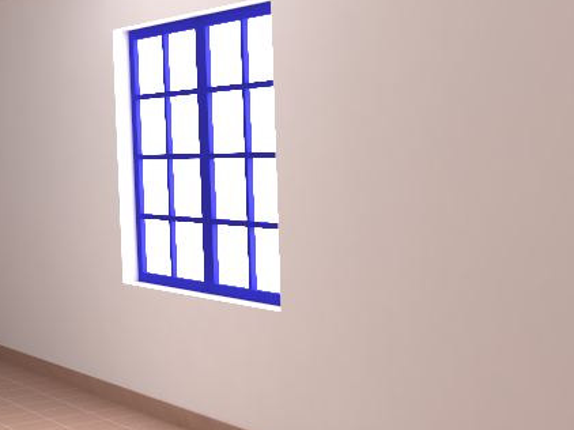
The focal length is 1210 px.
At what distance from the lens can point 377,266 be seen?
489 cm

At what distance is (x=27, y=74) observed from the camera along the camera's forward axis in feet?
26.5

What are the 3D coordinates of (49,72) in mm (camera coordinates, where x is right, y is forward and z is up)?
(-1480, 7767, 892)

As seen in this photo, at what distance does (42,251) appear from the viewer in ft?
26.4

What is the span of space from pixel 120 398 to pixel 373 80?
307cm

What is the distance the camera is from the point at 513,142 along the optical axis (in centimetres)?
416

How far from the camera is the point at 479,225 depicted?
14.2 feet

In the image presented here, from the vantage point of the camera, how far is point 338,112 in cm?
507

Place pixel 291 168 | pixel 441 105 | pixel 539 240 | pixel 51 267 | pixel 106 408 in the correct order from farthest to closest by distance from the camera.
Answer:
pixel 51 267 → pixel 106 408 → pixel 291 168 → pixel 441 105 → pixel 539 240

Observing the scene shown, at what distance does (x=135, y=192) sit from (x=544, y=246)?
345 cm

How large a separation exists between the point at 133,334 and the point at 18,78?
88.8 inches

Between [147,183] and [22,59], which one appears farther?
[22,59]

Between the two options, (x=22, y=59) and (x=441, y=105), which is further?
(x=22, y=59)

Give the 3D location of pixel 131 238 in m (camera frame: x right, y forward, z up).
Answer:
(-0.88, 7.03, -0.14)

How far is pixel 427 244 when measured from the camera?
460 centimetres

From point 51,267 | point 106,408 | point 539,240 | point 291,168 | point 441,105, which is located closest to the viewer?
point 539,240

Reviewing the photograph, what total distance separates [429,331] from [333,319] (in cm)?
66

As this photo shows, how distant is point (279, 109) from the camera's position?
5.46 meters

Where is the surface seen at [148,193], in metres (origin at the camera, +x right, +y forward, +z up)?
(-0.79, 7.08, 0.12)

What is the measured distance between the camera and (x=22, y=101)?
323 inches

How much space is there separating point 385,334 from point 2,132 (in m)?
4.52

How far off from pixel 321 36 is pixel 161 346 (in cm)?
226
